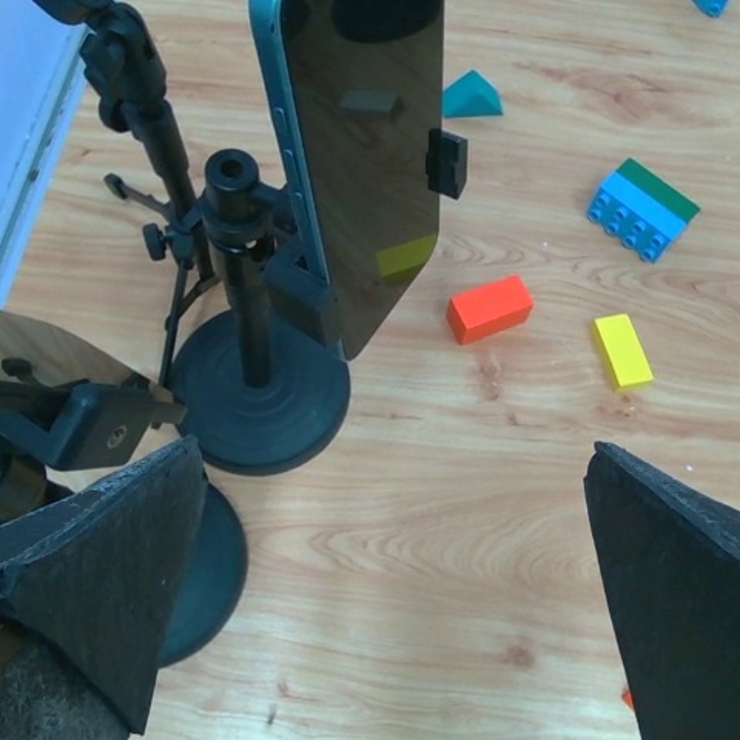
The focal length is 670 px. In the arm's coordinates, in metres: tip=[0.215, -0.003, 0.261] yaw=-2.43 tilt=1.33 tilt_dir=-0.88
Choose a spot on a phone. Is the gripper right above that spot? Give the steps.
Phone: pixel (349, 53)
Where the gripper would land: (370, 595)
Error right in the image ~ -0.014 m
Error up in the image ~ 0.090 m
Image right, in the arm's axes = (cos(yaw), sin(yaw)) = (cos(-2.43), sin(-2.43)) = (-0.757, -0.653)
Image up, in the arm's axes = (-sin(yaw), cos(yaw)) = (0.653, -0.757)
Move = error right * image right + error up * image up = -0.014 * (-0.757, -0.653) + 0.090 * (0.653, -0.757) = (0.069, -0.059) m
Goal = tip + move = (0.215, -0.003) + (0.069, -0.059) = (0.284, -0.062) m
Length of the move = sqrt(0.069**2 + (-0.059)**2) = 0.091 m
Lined up (within 0.02 m)? 0.091 >= 0.02, so no
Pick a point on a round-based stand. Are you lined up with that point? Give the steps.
Round-based stand: pixel (264, 427)
Where the gripper would land: (370, 595)
Error right in the image ~ -0.066 m
Error up in the image ~ 0.092 m
Image right, in the arm's axes = (cos(yaw), sin(yaw)) = (cos(-2.43), sin(-2.43)) = (-0.757, -0.653)
Image up, in the arm's axes = (-sin(yaw), cos(yaw)) = (0.653, -0.757)
Move = error right * image right + error up * image up = -0.066 * (-0.757, -0.653) + 0.092 * (0.653, -0.757) = (0.110, -0.027) m
Goal = tip + move = (0.215, -0.003) + (0.110, -0.027) = (0.325, -0.030) m
Length of the move = sqrt(0.110**2 + (-0.027)**2) = 0.113 m
Lined up (within 0.02 m)? 0.113 >= 0.02, so no
